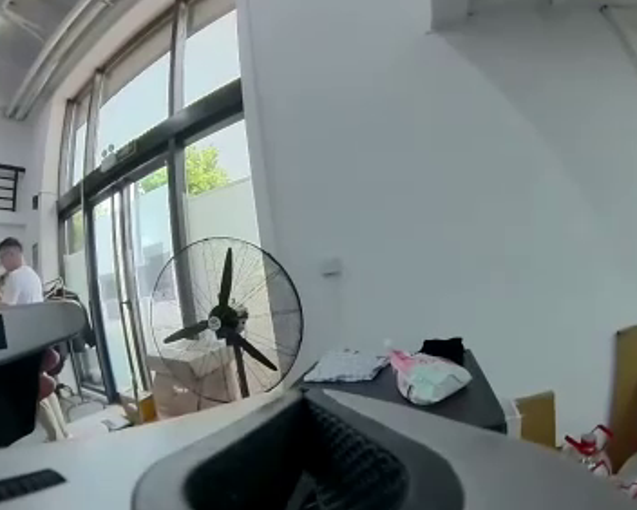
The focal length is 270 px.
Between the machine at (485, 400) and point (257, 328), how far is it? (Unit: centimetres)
A straight line from point (257, 328) to the machine at (485, 400) would be 130.1 cm long.
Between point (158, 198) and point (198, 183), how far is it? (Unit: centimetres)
A straight line from point (198, 183) to point (158, 198) would be 56.7 cm long.
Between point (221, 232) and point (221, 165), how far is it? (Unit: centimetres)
A straight line from point (221, 165) to point (221, 232) would be 58.3 cm long.
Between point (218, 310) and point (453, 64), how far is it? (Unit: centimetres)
A straight line from point (453, 64) to point (218, 310) would be 183.8 cm long.
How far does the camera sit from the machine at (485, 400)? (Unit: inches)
The z-distance from the camera to the machine at (485, 400) is 23.4 in.
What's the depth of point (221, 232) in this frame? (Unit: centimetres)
In camera coordinates, point (221, 232) has a depth of 218.8 cm.
